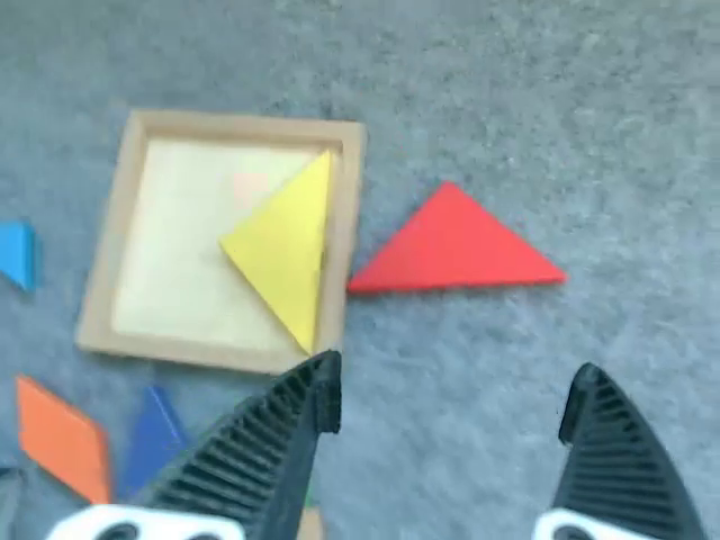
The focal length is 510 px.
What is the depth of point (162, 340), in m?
0.228
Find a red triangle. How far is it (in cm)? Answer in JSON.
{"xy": [453, 244], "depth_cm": 22.7}
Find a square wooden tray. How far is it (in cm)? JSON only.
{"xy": [165, 297], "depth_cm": 24.0}
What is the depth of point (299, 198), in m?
0.238
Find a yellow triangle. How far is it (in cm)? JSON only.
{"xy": [276, 246], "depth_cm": 23.3}
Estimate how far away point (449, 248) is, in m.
0.226
